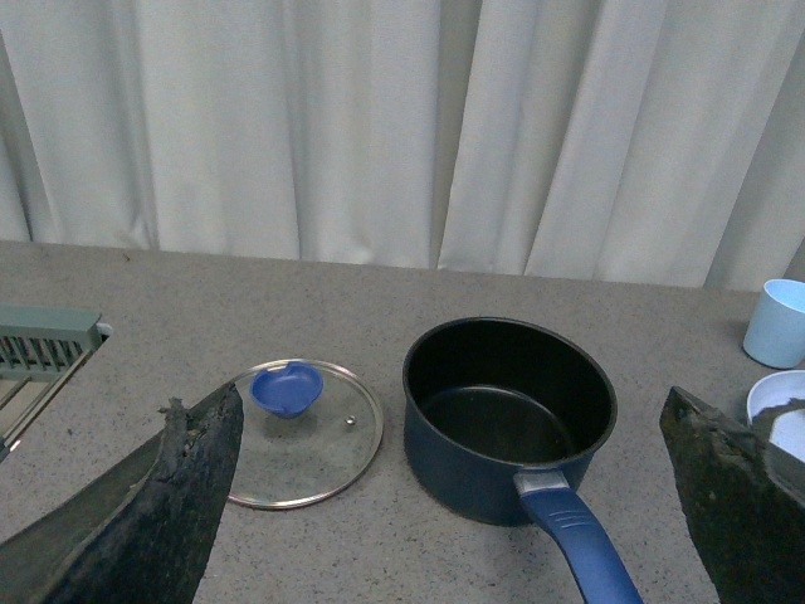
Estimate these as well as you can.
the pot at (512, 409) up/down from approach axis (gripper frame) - Down 25.8 cm.
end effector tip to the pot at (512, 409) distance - 40.1 cm.
